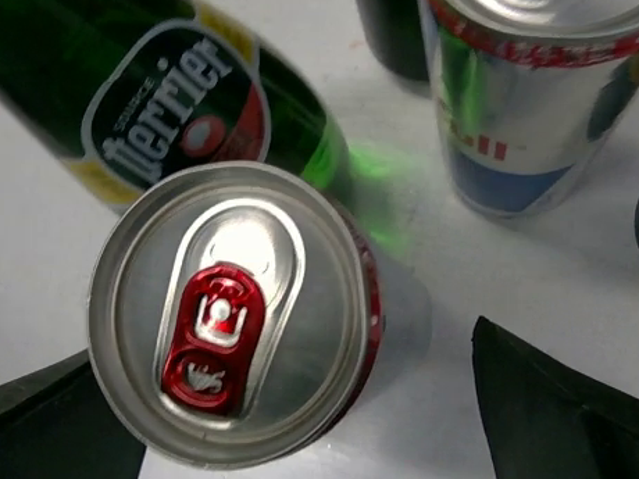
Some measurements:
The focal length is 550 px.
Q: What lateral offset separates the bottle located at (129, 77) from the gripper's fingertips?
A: Left 32 mm
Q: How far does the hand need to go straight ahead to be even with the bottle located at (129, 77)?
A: Roughly 7 mm
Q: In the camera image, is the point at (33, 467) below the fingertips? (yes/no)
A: Yes
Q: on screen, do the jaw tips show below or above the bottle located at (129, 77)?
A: Below
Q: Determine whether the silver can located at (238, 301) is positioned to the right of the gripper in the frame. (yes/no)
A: No
